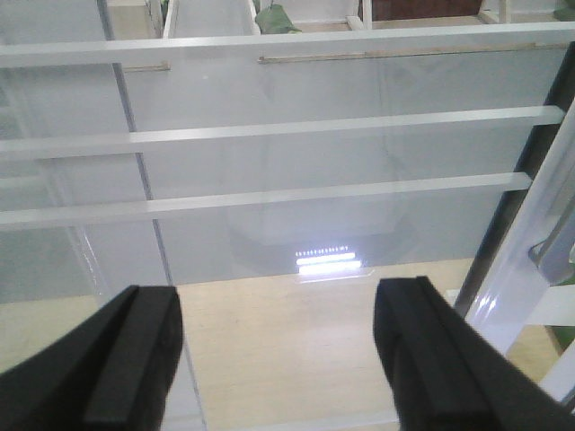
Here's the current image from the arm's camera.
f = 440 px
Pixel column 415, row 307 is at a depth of 0.10 m.
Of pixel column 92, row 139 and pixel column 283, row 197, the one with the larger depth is pixel column 283, row 197.
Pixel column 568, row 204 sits 0.42 m from the camera.
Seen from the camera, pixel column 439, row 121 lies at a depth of 0.34 m.
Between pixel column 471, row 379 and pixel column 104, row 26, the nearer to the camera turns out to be pixel column 471, row 379.
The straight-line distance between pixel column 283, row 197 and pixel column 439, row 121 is 0.14 m.
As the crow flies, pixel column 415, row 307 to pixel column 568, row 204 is 0.40 m.
